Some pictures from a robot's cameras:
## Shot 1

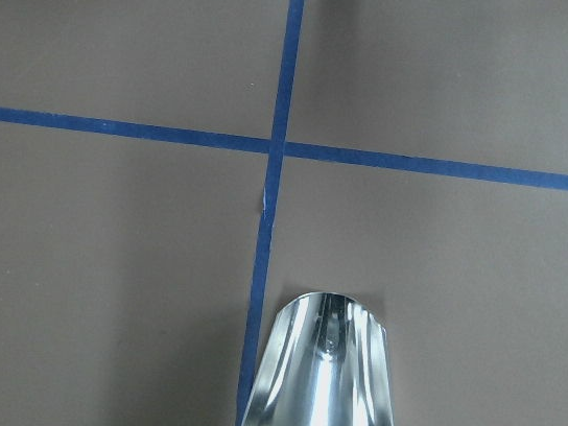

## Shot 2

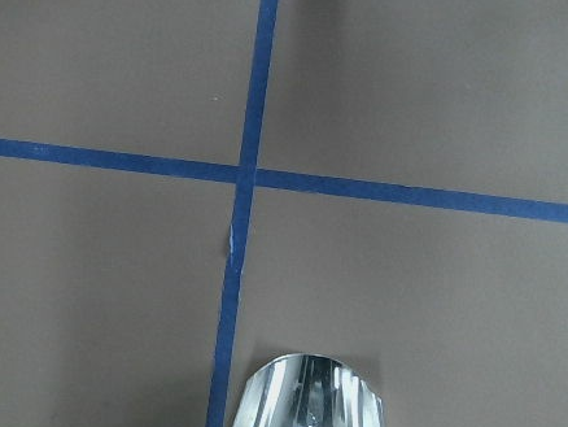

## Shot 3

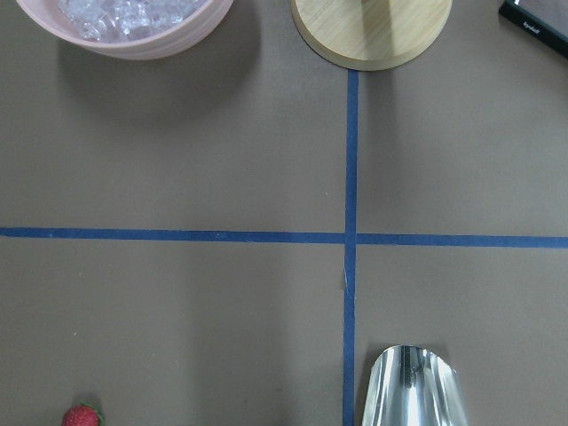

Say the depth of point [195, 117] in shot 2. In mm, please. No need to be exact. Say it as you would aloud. Three hundred thirty-nine millimetres
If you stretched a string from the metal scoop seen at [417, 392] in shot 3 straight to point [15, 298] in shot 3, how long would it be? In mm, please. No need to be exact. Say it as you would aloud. Three hundred eighty-five millimetres
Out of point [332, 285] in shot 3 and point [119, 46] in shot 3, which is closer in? Point [119, 46] in shot 3
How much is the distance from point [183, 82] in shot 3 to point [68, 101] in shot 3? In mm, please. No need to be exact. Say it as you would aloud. One hundred seventeen millimetres
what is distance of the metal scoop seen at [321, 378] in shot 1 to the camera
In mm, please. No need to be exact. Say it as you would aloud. Three hundred fourteen millimetres
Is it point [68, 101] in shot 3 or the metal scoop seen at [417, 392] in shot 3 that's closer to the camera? The metal scoop seen at [417, 392] in shot 3
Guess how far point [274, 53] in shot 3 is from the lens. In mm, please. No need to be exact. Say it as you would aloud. Three hundred ninety-three millimetres
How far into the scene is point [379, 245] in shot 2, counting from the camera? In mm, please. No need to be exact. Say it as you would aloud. Three hundred thirty-four millimetres
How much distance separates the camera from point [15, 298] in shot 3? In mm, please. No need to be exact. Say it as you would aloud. Three hundred ninety-eight millimetres
